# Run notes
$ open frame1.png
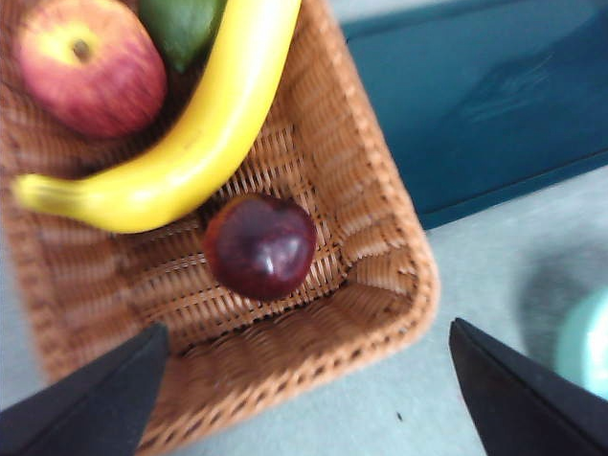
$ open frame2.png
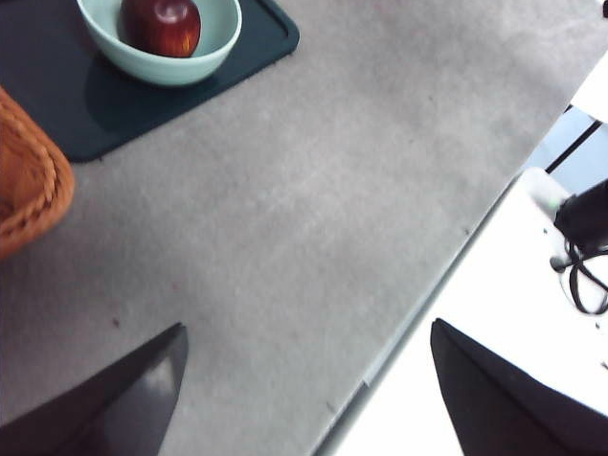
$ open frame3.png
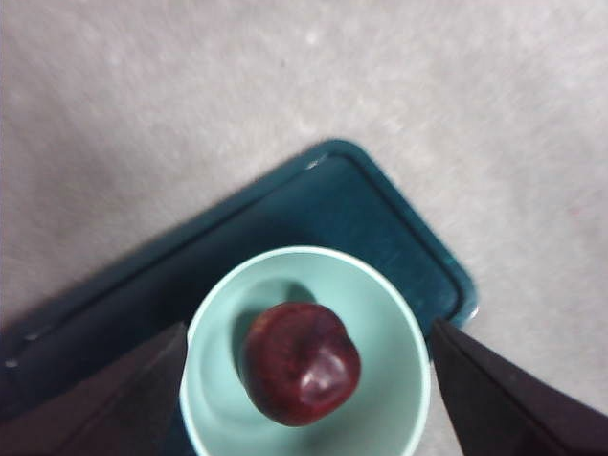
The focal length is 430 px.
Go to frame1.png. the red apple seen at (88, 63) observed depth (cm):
21.2
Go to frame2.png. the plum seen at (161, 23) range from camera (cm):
33.1
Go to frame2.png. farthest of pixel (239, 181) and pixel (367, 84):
pixel (367, 84)
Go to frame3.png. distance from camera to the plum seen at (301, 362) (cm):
21.1
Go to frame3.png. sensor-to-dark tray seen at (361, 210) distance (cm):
31.1
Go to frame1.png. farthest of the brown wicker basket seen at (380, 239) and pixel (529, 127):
pixel (529, 127)
